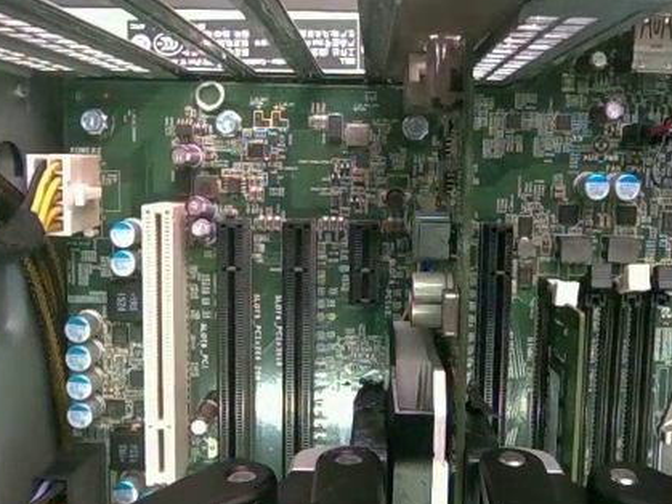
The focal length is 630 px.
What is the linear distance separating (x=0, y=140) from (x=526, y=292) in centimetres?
16.2

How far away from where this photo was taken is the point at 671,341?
199 millimetres

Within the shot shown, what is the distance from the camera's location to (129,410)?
211 millimetres

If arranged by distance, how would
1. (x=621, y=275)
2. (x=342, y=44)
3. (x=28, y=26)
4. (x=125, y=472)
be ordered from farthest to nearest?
(x=125, y=472) > (x=621, y=275) > (x=342, y=44) > (x=28, y=26)

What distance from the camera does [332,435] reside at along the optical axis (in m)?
0.209

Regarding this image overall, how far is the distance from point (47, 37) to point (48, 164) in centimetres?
5.2

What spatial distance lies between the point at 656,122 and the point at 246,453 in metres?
0.168

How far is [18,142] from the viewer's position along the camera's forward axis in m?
0.192

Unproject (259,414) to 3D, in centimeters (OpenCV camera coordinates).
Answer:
(-2.4, 5.2, 20.9)

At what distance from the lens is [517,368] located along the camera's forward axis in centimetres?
20.2

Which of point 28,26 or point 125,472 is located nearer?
point 28,26

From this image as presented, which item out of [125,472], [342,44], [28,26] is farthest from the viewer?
[125,472]

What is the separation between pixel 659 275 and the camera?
17.9cm

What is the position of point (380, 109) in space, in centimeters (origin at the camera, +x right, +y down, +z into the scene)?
(1.4, -4.4, 19.5)

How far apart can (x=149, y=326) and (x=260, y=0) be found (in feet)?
0.399

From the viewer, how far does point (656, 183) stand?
0.191 meters

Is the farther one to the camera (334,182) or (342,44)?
(334,182)

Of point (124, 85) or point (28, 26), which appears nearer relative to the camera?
point (28, 26)

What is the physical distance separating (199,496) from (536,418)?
137 mm

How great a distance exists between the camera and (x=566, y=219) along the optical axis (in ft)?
0.638

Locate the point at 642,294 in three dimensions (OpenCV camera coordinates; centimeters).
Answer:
(9.7, 1.4, 19.3)

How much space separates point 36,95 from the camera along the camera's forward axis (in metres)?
0.196

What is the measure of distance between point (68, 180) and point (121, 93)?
35 mm
